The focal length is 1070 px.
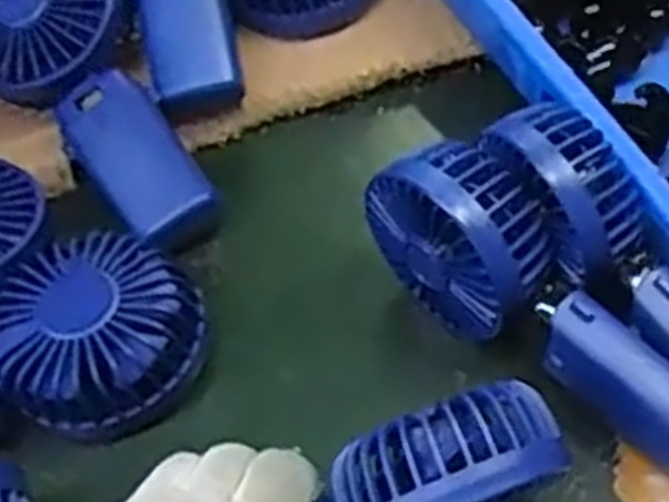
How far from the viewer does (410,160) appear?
464mm

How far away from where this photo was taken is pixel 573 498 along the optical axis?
0.452 m

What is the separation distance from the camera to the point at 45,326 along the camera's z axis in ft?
1.614

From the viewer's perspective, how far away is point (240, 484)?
15.78 inches

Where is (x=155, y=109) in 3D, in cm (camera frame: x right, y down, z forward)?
(-8.4, -6.9, 56.0)

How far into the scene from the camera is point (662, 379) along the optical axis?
423mm

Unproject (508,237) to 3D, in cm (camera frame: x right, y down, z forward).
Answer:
(7.3, -0.6, 44.8)

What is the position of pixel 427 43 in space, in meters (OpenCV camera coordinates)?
(0.052, -0.115, 0.599)

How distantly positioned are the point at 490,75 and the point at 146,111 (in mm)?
184

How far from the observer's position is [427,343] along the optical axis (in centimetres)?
53.9

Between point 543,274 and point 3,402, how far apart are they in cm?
23.0

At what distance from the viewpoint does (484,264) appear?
1.463 feet

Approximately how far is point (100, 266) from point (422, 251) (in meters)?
0.138

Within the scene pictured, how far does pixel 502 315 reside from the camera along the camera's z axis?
1.498 feet

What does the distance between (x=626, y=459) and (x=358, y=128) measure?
0.239 metres

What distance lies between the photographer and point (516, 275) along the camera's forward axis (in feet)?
1.484
